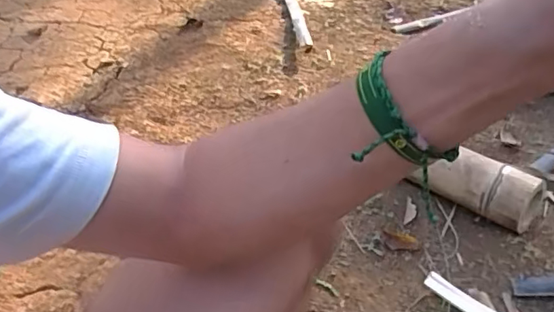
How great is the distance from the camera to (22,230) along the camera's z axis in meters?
0.30

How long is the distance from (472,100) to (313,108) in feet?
0.29

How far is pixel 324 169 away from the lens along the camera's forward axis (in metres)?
0.29

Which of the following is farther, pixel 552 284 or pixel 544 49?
pixel 552 284

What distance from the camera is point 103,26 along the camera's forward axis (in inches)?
65.34

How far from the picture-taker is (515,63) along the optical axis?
0.23 meters

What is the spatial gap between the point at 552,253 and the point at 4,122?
83.0 cm

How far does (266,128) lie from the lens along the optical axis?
319 mm

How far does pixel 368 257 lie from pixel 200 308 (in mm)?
546

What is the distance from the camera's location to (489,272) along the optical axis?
32.92 inches

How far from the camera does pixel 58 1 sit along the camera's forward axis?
1.84 metres

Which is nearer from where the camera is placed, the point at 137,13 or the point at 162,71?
the point at 162,71

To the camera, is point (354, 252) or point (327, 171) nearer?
point (327, 171)

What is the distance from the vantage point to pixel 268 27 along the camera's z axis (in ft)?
4.99

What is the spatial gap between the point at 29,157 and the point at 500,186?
764mm

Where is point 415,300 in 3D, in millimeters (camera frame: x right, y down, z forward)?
(211, 218, 815)

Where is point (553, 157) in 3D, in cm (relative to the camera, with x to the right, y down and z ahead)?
(51.6, 0.2, 97.9)

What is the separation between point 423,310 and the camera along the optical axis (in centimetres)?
80.0

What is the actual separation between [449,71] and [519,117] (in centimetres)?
102.6

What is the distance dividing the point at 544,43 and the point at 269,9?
4.740 ft

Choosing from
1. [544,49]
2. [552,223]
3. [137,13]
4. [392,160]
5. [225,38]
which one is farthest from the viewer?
[137,13]

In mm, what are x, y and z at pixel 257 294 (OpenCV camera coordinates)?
(-14, 106, 414)

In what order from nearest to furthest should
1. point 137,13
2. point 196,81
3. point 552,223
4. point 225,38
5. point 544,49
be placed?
point 544,49, point 552,223, point 196,81, point 225,38, point 137,13
